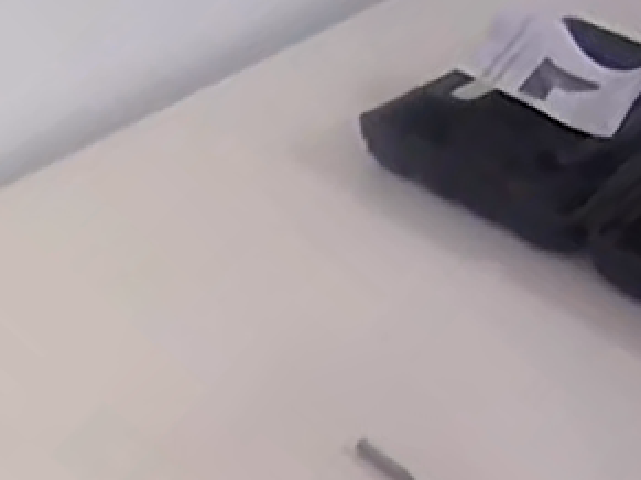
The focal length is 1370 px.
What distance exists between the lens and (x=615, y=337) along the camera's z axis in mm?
676

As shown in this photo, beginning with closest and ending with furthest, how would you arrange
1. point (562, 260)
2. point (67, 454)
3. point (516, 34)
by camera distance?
point (67, 454), point (562, 260), point (516, 34)

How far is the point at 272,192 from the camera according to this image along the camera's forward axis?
0.777 m

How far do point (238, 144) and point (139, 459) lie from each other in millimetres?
226

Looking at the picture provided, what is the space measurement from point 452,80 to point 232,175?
145 millimetres

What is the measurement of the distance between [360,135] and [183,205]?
109 millimetres

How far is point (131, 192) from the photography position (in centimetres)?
76.5

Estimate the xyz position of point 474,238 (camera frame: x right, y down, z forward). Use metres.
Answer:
(0.085, -0.001, 0.746)

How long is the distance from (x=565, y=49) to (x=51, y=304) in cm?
34.5

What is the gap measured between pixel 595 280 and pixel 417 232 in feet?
0.362

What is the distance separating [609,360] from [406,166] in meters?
0.185

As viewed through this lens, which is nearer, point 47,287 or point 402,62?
point 47,287

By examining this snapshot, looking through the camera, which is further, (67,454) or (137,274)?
(137,274)

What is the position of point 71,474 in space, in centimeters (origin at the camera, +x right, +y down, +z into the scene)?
(-10.7, 10.1, 59.8)

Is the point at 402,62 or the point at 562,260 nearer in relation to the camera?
the point at 562,260

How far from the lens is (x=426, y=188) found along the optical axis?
0.785 metres

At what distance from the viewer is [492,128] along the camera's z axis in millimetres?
792

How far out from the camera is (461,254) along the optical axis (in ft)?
2.424

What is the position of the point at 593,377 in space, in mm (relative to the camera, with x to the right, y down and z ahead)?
(134, 67, 660)

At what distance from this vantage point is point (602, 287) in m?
0.696

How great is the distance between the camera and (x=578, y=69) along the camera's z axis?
0.835 meters

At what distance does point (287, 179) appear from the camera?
0.780 meters

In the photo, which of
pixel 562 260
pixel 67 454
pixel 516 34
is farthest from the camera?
pixel 516 34
